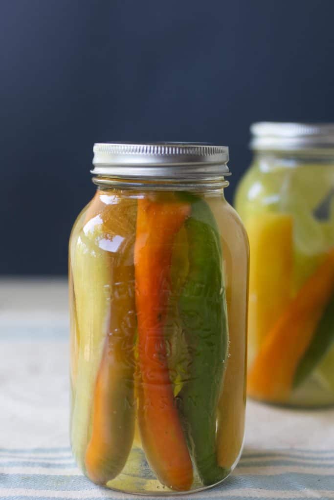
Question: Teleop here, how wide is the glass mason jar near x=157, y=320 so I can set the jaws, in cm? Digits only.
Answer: 9.1

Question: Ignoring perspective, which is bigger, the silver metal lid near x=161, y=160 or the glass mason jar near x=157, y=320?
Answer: glass mason jar

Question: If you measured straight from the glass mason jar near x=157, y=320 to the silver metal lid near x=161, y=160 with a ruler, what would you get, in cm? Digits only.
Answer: 8.4

